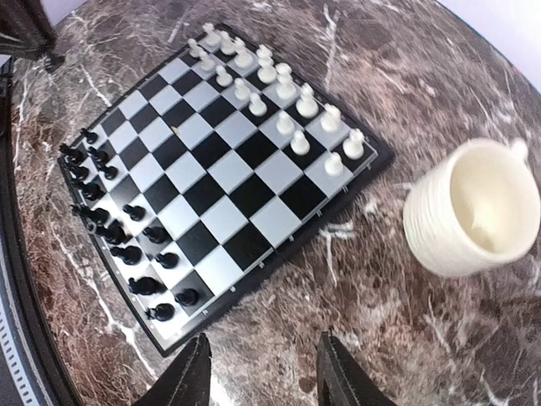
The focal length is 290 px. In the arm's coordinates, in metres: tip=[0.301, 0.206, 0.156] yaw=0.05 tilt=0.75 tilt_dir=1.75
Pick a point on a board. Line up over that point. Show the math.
Board: pixel (211, 169)
Going straight down, the gripper lands at: (286, 315)
Error right in the picture ≈ -0.067 m
Error up in the picture ≈ 0.131 m
Picture right, in the arm's axes = (cos(yaw), sin(yaw)) = (cos(0.05), sin(0.05)) = (0.999, 0.050)
Picture up, in the arm's axes = (-sin(yaw), cos(yaw)) = (-0.050, 0.999)
Move = error right · picture right + error up · picture up = -0.067 · (0.999, 0.050) + 0.131 · (-0.050, 0.999) = (-0.073, 0.128) m
Goal = tip + move = (0.301, 0.206) + (-0.073, 0.128) = (0.228, 0.334) m
Length of the move = √((-0.073)² + 0.128²) = 0.147 m
Lined up to begin with (within 0.02 m)? 0.147 ≥ 0.02, so no
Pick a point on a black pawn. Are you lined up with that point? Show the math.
Black pawn: pixel (130, 254)
Going straight down, the gripper lands at: (286, 315)
Error right in the picture ≈ -0.142 m
Error up in the picture ≈ 0.051 m
Picture right, in the arm's axes = (cos(yaw), sin(yaw)) = (cos(0.05), sin(0.05)) = (0.999, 0.050)
Picture up, in the arm's axes = (-sin(yaw), cos(yaw)) = (-0.050, 0.999)
Move = error right · picture right + error up · picture up = -0.142 · (0.999, 0.050) + 0.051 · (-0.050, 0.999) = (-0.144, 0.044) m
Goal = tip + move = (0.301, 0.206) + (-0.144, 0.044) = (0.157, 0.250) m
Length of the move = √((-0.144)² + 0.044²) = 0.151 m
Lined up (within 0.02 m)? 0.151 ≥ 0.02, so no
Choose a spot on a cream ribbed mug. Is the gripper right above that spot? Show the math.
Cream ribbed mug: pixel (472, 211)
Going straight down, the gripper lands at: (286, 315)
Error right in the picture ≈ 0.181 m
Error up in the picture ≈ 0.080 m
Picture right, in the arm's axes = (cos(yaw), sin(yaw)) = (cos(0.05), sin(0.05)) = (0.999, 0.050)
Picture up, in the arm's axes = (-sin(yaw), cos(yaw)) = (-0.050, 0.999)
Move = error right · picture right + error up · picture up = 0.181 · (0.999, 0.050) + 0.080 · (-0.050, 0.999) = (0.177, 0.089) m
Goal = tip + move = (0.301, 0.206) + (0.177, 0.089) = (0.478, 0.295) m
Length of the move = √(0.177² + 0.089²) = 0.198 m
Lined up (within 0.02 m)? 0.198 ≥ 0.02, so no
